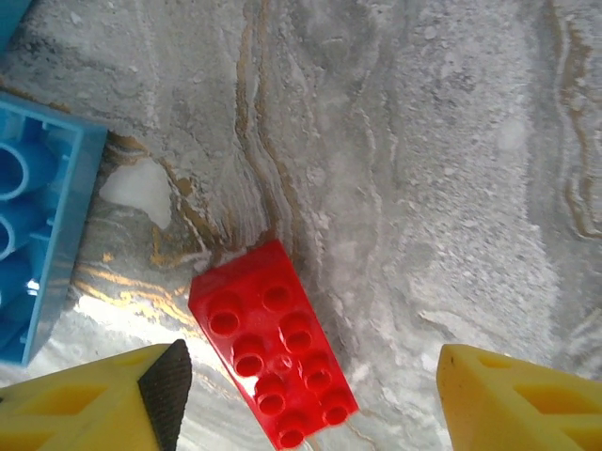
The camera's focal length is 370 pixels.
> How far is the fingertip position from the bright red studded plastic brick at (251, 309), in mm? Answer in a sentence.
The separation between the fingertips and the bright red studded plastic brick at (251, 309) measures 24mm.
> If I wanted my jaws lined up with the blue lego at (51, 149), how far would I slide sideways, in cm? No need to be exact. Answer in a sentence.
The lateral move that lines the hand up with the blue lego at (51, 149) is 6cm left.
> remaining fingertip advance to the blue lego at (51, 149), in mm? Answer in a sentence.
The approach-axis offset between the TCP and the blue lego at (51, 149) is 20mm.
